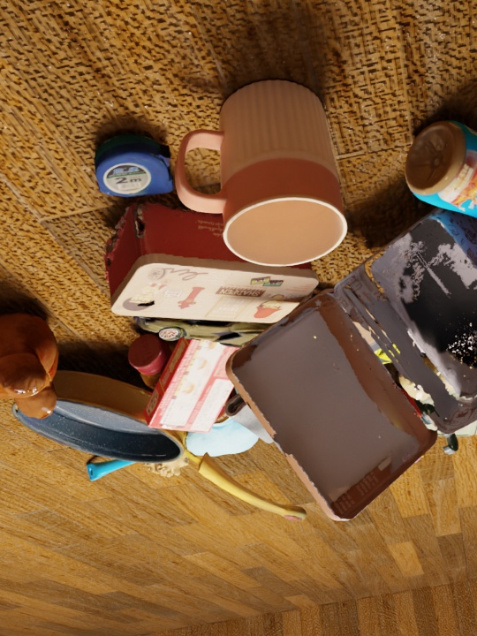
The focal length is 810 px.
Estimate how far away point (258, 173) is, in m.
0.529
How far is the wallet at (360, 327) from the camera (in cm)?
87.7
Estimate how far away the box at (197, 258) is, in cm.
70.5
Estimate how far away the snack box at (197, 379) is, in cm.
84.9
